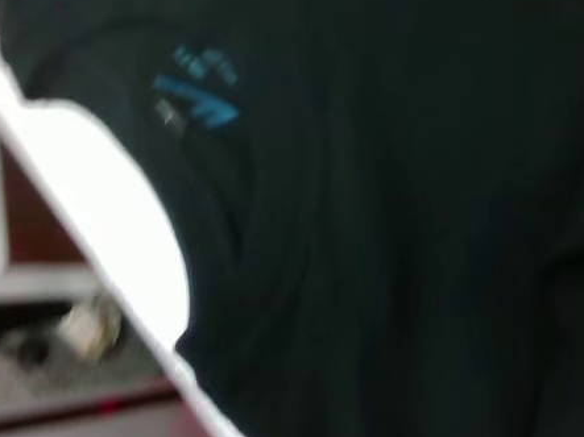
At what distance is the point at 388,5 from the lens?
0.275 m

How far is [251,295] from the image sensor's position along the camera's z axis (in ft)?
0.927

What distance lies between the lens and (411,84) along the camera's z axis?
0.872 feet

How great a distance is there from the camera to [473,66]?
0.256m

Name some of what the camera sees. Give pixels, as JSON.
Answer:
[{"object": "small blue neck label", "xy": [195, 92]}]

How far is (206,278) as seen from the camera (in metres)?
0.287

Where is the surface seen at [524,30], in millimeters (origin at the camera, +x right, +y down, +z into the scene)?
(74, -60, 249)

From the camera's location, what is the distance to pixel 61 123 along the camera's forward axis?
0.360 m

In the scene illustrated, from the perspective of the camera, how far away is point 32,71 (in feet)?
1.204

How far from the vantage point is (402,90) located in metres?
0.267
